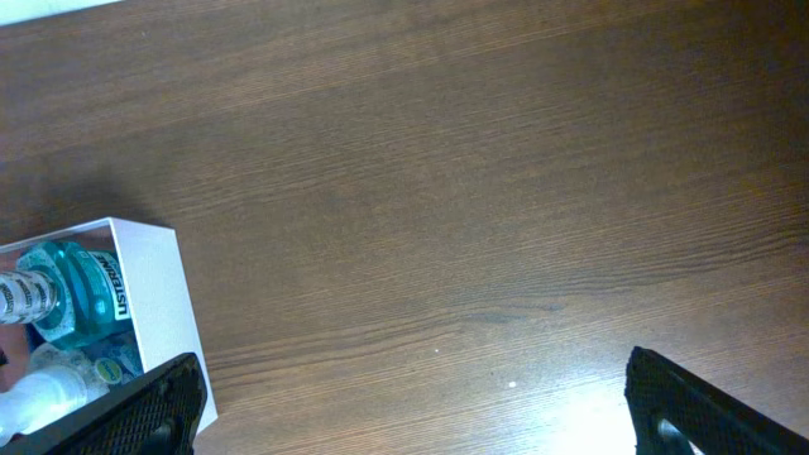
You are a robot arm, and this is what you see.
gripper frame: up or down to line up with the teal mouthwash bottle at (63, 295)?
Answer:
In the gripper's own frame, the vertical direction toward the teal mouthwash bottle at (63, 295) is down.
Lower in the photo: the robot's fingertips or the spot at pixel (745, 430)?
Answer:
The spot at pixel (745, 430) is lower in the photo.
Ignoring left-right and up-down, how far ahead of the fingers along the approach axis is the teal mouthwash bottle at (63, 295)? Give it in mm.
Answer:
The fingertips would draw even with the teal mouthwash bottle at (63, 295) after a forward move of 159 mm.
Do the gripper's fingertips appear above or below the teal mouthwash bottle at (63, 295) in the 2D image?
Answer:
The gripper's fingertips appear below the teal mouthwash bottle at (63, 295) in the 2D image.
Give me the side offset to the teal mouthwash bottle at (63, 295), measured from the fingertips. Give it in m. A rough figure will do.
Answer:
Measured left/right from the fingertips, the teal mouthwash bottle at (63, 295) sits 0.23 m to the left.
